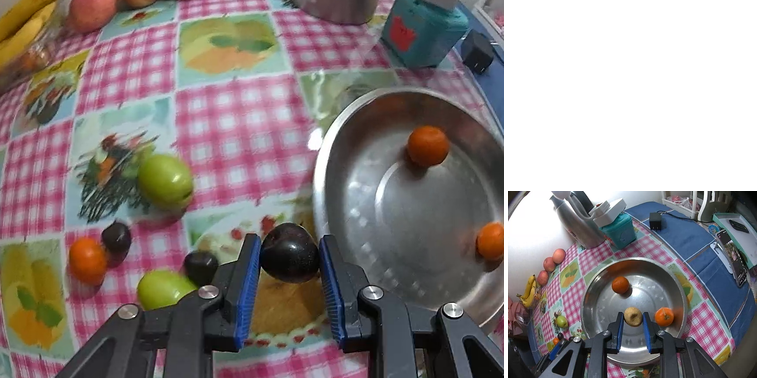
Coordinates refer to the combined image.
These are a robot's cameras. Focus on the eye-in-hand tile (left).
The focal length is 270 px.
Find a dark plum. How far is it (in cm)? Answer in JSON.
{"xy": [289, 252], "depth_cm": 10.8}
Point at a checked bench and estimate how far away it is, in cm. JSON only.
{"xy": [235, 121], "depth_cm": 23.9}
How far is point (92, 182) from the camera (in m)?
0.202
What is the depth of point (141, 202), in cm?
20.1
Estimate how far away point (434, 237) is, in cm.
21.3
